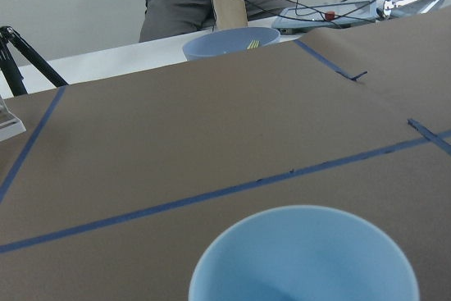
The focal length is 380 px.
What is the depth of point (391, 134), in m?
0.367
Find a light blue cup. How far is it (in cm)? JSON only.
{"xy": [296, 277], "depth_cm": 18.3}
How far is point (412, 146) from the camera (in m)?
0.345
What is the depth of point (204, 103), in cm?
49.0
